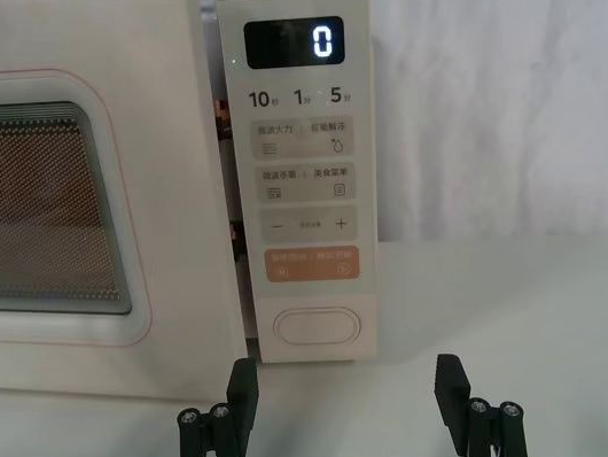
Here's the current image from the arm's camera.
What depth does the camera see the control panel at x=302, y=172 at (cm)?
Maybe 26.4 centimetres.
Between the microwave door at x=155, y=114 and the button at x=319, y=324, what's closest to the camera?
The microwave door is in front.
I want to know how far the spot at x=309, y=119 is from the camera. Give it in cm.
The depth is 25.2 centimetres.
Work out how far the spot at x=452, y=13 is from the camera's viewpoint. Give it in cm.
Close to 50.9 centimetres.
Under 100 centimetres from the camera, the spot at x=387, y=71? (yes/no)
Yes
